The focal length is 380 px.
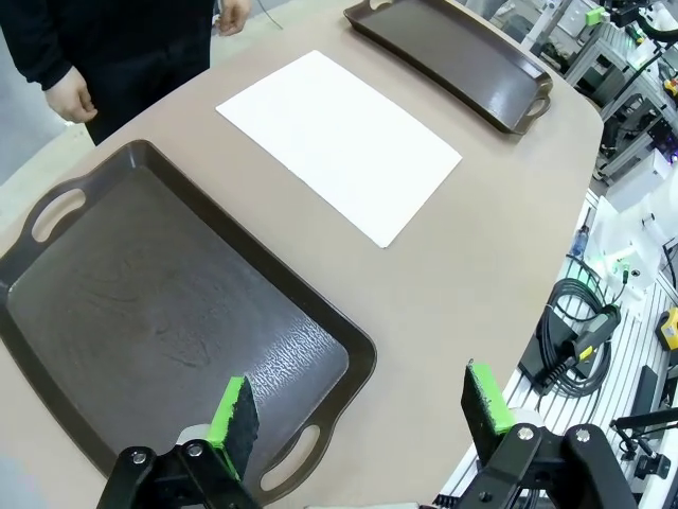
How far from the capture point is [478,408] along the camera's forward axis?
113 millimetres

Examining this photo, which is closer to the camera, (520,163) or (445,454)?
(445,454)

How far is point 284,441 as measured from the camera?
0.35m

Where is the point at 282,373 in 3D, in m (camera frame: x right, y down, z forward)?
(-0.055, 0.118, 0.376)

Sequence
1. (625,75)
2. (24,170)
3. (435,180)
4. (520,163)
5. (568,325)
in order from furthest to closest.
(625,75) > (24,170) > (568,325) > (520,163) > (435,180)

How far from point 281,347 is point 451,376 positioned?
19.9 centimetres

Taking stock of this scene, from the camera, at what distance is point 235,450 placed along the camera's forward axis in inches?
4.18

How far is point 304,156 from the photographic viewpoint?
486mm

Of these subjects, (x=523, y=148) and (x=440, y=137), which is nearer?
(x=440, y=137)

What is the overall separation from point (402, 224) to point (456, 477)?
1.275ft

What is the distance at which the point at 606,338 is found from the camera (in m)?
0.61

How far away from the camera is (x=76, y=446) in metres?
0.30

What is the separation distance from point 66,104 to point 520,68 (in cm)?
90.1

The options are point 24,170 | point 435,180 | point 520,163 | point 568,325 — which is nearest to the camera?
point 435,180

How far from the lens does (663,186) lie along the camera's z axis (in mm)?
578

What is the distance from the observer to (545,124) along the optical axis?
0.64m

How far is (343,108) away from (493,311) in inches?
13.85

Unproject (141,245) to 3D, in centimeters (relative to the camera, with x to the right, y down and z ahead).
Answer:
(-21.8, -1.4, 39.2)

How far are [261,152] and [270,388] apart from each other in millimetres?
290

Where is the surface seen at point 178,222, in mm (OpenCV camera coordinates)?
(-180, -41, 411)

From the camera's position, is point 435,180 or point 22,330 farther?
point 435,180

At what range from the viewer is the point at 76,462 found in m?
0.29

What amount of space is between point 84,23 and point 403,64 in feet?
1.85
